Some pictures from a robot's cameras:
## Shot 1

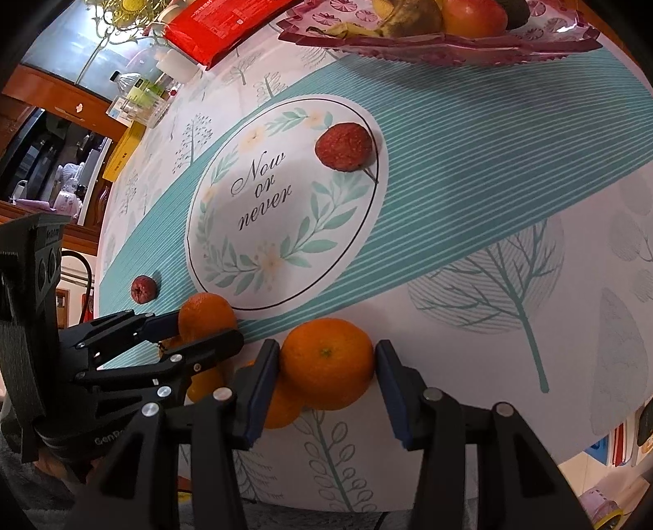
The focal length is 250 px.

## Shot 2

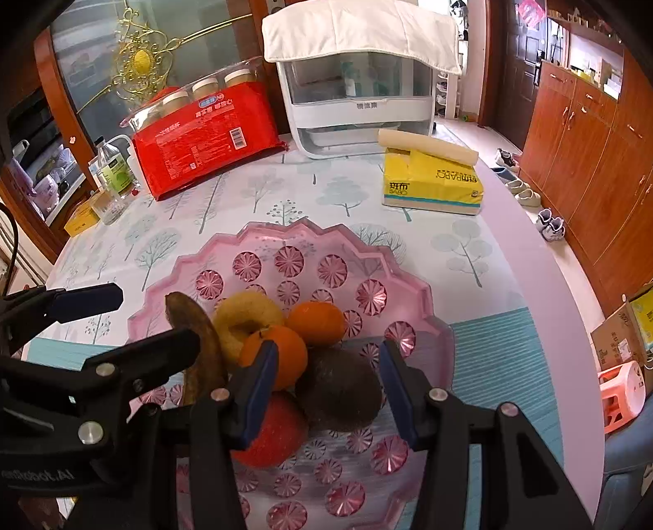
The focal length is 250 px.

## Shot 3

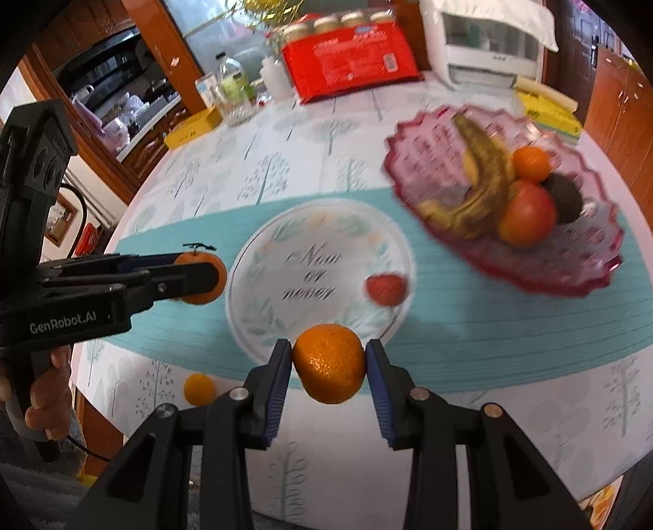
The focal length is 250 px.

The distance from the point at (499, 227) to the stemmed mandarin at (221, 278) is 23 cm.
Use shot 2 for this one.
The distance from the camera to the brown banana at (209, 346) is 15 cm.
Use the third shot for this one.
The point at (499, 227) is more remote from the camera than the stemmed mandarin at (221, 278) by 4 cm.
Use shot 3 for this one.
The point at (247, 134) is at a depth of 48 cm.
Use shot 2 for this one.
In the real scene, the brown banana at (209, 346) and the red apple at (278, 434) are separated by 7 cm, point to point.
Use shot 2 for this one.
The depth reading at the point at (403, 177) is 29 cm.
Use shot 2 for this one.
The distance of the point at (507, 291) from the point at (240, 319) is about 27 cm.
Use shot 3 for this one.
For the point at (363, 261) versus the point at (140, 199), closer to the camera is the point at (363, 261).
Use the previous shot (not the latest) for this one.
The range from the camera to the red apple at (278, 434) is 13 cm.
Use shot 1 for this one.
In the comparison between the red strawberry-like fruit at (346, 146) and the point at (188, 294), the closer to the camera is the red strawberry-like fruit at (346, 146).
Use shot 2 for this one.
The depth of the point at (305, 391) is 14 cm.
